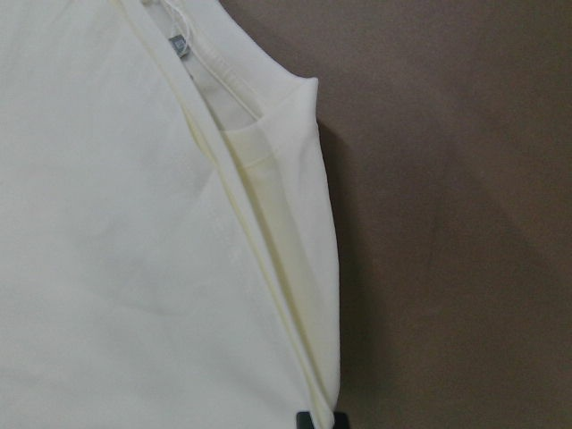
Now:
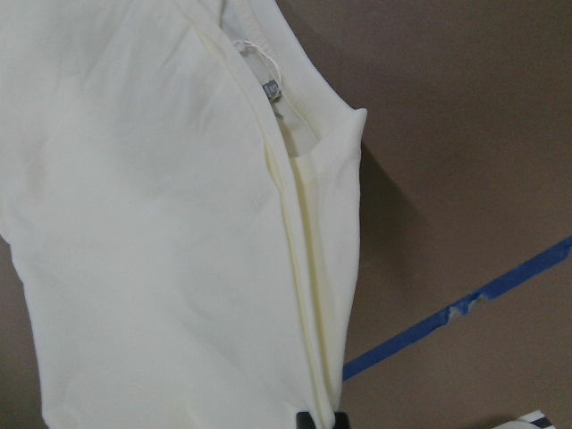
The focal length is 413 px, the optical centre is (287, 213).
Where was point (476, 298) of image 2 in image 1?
out of view
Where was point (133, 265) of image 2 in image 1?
out of view
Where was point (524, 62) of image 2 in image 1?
out of view
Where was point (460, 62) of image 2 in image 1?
out of view
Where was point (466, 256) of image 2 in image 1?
out of view
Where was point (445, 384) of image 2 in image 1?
out of view
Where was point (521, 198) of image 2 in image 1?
out of view
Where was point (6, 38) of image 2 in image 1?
out of view
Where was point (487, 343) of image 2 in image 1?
out of view
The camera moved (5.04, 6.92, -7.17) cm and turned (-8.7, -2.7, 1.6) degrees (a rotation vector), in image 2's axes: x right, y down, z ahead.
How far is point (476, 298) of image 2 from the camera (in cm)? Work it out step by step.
Same point in image 1: out of view, so can't triangulate
Estimated depth ≈ 25.6 cm
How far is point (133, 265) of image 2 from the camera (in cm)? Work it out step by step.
Same point in image 1: out of view, so can't triangulate
Estimated depth ≈ 31.5 cm
